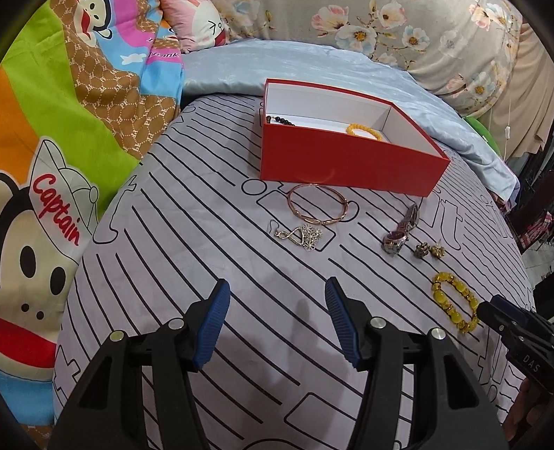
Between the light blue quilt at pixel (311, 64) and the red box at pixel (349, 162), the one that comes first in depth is the red box.
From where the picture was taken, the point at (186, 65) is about 42.5 cm away.
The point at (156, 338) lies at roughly 6.3 cm from the camera.
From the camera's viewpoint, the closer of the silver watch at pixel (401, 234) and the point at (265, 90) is the silver watch at pixel (401, 234).
